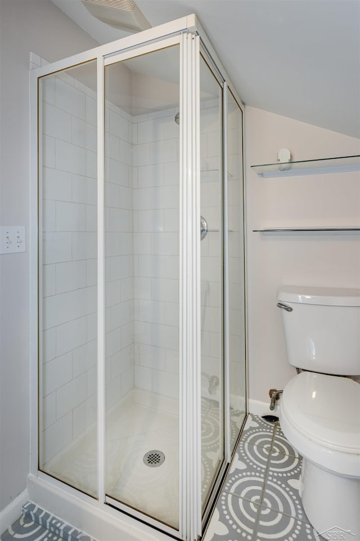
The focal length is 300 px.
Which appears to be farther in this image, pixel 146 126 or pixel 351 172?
pixel 351 172

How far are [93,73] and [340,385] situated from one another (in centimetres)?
170

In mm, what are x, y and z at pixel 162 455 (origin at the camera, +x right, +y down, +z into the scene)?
(-68, 738, 1196)

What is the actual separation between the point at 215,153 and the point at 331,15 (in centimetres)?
54

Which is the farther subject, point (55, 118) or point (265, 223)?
point (265, 223)

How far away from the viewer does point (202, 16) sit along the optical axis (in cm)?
103

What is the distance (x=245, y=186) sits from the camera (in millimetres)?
1753

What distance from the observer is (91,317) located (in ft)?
4.17

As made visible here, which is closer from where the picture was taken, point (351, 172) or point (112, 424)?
point (112, 424)

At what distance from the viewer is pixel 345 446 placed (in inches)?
40.4

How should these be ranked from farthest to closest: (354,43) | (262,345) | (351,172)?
(262,345) → (351,172) → (354,43)

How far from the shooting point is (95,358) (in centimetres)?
124

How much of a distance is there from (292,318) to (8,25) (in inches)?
70.1

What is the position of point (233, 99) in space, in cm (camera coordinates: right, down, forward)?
(26, -85, 149)

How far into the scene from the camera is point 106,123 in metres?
1.20

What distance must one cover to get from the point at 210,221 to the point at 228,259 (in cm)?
29

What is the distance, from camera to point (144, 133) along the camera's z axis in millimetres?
1195

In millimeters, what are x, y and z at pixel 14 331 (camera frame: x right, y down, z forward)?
(-701, 260, 1271)

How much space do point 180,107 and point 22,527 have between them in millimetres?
1759

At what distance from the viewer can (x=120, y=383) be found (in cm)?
127

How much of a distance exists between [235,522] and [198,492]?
0.94 ft

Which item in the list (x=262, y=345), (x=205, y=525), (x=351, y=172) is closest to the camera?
(x=205, y=525)

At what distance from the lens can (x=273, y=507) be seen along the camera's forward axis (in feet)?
4.13
